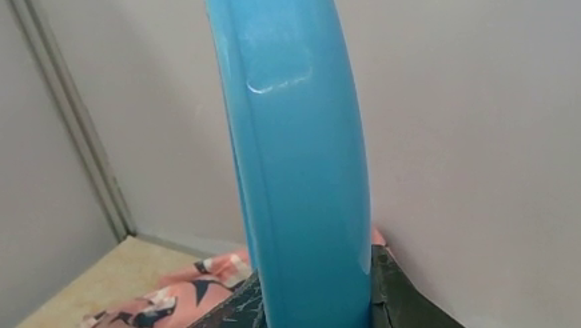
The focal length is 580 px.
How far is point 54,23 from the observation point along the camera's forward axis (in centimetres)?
87.9

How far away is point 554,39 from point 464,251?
0.279m

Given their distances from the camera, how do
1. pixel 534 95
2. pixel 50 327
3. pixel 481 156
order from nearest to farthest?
pixel 534 95, pixel 481 156, pixel 50 327

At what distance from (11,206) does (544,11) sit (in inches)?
30.95

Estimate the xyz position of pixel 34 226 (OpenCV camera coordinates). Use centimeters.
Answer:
(-39.5, 9.7, 93.8)

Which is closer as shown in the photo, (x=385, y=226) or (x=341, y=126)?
(x=341, y=126)

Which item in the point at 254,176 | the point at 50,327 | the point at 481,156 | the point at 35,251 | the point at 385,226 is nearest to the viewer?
the point at 254,176

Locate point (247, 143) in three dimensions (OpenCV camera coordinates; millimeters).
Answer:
(-6, -3, 89)

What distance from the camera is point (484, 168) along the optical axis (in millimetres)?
586

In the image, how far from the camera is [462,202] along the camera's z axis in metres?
0.624

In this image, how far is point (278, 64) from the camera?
0.088 metres

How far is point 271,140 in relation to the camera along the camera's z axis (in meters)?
0.089

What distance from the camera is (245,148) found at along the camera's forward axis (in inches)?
3.53

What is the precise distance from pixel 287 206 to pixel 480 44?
47.8 cm

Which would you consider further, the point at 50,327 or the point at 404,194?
the point at 50,327

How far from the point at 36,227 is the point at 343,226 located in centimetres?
94.3

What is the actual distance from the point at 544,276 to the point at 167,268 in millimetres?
565

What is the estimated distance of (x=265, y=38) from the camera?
0.088 meters

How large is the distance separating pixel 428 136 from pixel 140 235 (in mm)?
623

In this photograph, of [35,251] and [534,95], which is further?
[35,251]

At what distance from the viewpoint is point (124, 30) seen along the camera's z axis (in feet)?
2.617

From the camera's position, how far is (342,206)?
9.2 centimetres

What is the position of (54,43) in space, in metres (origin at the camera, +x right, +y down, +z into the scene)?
(-0.349, -0.180, 0.902)
